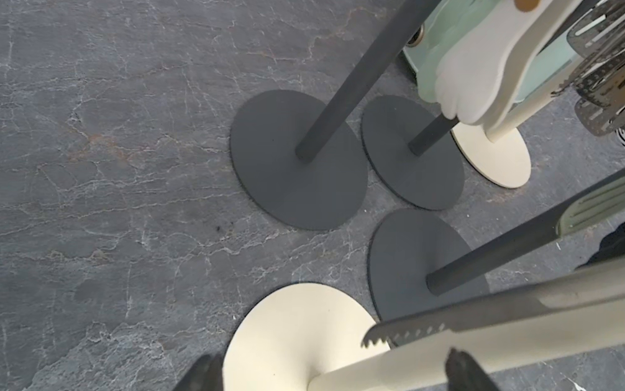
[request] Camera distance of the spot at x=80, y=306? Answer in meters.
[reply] From the viewpoint of this photo, the spot at x=80, y=306 is 0.271 meters away.
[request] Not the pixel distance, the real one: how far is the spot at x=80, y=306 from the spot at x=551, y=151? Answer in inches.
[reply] The spot at x=551, y=151 lies at a distance from the spot at x=80, y=306 of about 24.2 inches.
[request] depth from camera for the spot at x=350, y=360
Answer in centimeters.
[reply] Looking through the camera, the spot at x=350, y=360 is about 33.1 centimeters away.
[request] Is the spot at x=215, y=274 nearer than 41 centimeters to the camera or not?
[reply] yep
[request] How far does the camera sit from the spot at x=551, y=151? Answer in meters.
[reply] The spot at x=551, y=151 has a depth from the camera of 0.607 meters.
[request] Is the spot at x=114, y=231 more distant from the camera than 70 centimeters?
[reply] nope
